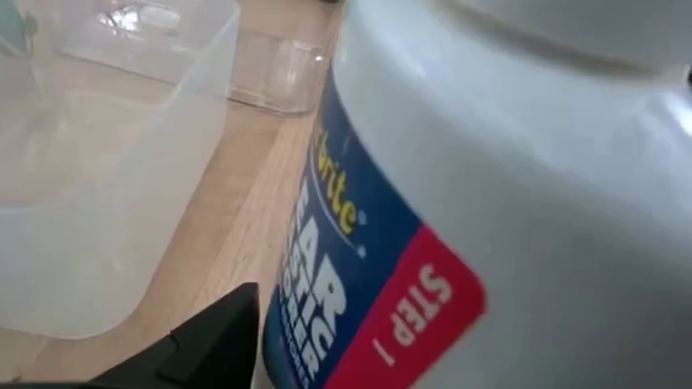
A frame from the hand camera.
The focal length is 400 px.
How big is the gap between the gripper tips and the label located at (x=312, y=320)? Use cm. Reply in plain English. The Euclidean distance from the gripper fingertips to the label located at (x=312, y=320) is 4.5 cm.
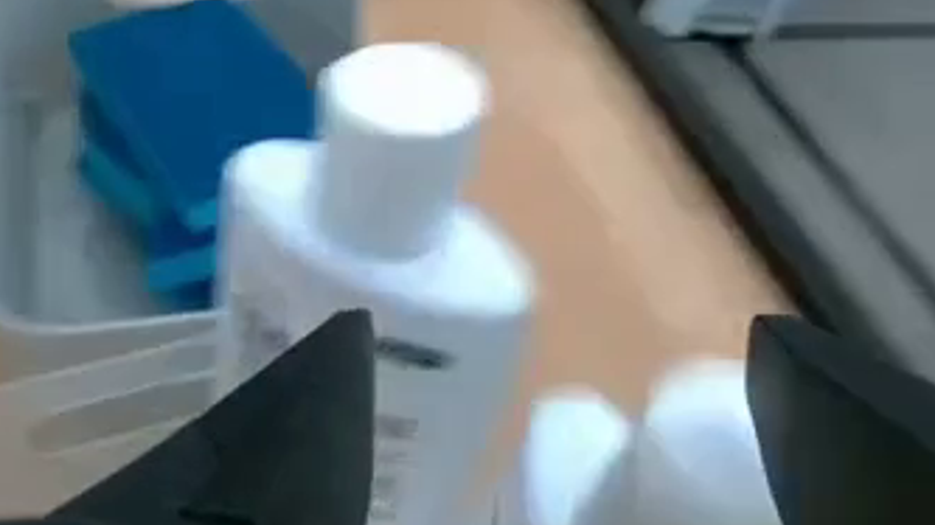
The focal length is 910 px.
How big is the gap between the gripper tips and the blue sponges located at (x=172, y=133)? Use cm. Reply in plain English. The Euclidean distance from the gripper fingertips to the blue sponges located at (x=172, y=133) is 22.7 cm.
